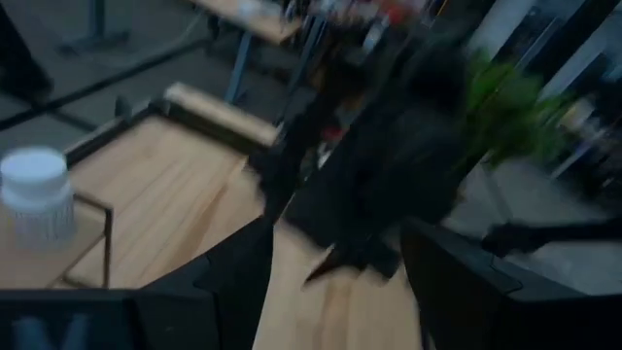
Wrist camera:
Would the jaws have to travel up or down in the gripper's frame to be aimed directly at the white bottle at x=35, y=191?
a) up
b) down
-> b) down
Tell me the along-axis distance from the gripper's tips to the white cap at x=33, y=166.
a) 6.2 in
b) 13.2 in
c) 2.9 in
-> a) 6.2 in
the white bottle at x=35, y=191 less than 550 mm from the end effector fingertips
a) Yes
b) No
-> a) Yes
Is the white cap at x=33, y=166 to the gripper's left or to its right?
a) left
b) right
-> a) left
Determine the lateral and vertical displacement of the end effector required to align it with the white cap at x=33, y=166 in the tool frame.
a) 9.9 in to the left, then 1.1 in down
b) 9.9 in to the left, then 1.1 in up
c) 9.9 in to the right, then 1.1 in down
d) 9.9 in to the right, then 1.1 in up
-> a) 9.9 in to the left, then 1.1 in down
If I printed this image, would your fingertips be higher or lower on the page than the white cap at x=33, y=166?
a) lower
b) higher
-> a) lower
